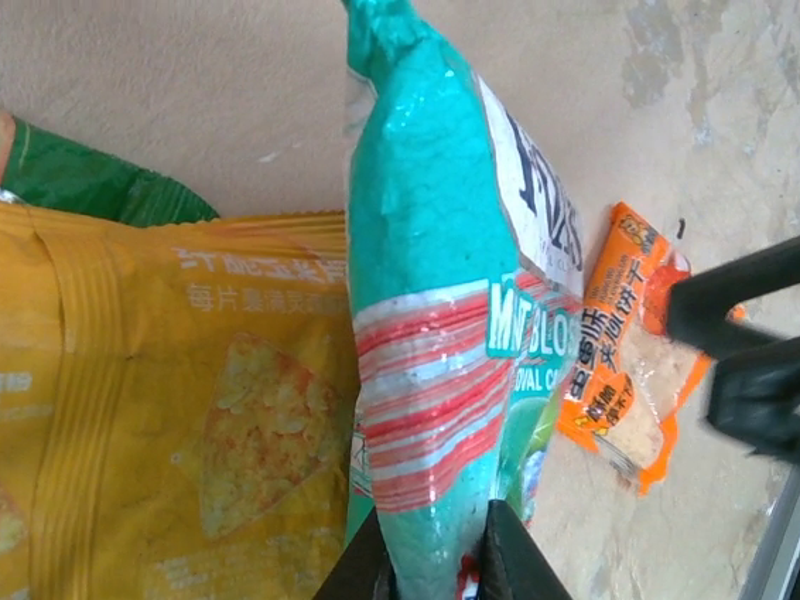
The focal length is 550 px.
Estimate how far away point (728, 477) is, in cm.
28.1
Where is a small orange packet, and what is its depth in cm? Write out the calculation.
Location: (632, 381)
Edges: (604, 458), (673, 250)
Apparent size = √((673 − 604)² + (458 − 250)²) = 219 px
Real size ≈ 8.9 cm
Depth = focal length × real size / apparent size = 550 × 8.9 / 219 = 22.4 cm
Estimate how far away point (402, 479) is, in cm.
6.9
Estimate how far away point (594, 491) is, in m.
0.22
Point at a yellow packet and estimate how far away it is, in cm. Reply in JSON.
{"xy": [174, 371], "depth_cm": 10.1}
